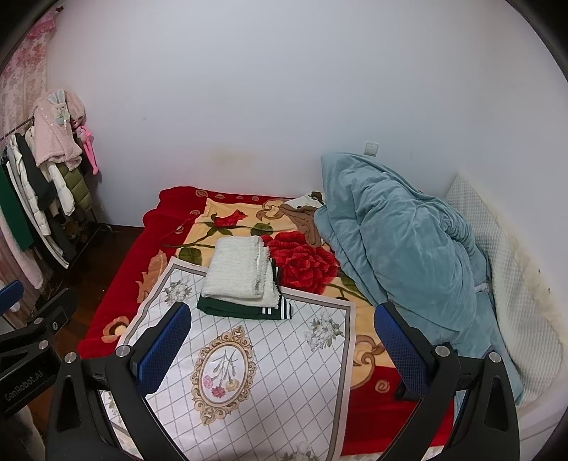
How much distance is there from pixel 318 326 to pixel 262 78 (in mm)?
1239

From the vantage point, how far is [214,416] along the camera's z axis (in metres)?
0.533

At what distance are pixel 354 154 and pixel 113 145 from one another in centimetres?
165.1

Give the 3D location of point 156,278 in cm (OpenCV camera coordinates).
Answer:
(-67.4, 21.2, 95.5)

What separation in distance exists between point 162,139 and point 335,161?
1.099m

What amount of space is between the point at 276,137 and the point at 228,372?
3.925 ft

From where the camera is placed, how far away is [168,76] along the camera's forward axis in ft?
2.702

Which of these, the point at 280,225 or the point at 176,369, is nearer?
the point at 176,369

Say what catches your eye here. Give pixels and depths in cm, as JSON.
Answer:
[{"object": "bed", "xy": [170, 205], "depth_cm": 137.8}, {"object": "wall switch", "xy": [372, 148], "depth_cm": 119.1}]

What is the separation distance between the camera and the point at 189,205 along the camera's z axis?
1.363 metres

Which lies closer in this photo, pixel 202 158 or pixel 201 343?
pixel 201 343

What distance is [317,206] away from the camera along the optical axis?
56.56 inches

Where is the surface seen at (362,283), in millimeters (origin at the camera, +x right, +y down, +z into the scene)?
(362, 224, 993)

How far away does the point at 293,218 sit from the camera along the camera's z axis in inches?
52.68

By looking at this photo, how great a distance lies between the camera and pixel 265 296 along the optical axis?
85.8 cm

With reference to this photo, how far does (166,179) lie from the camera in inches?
51.38

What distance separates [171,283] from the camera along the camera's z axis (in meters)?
0.935
